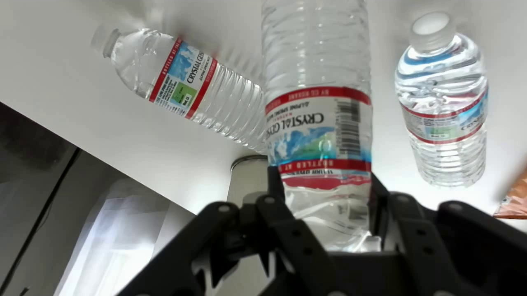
**Is the label too wide for the jaws at an opening of 30mm? Write 1 for yes and 0 for no.**
1

**For horizontal centring in the photo, must the similar bottle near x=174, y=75 travel left or right?**
right

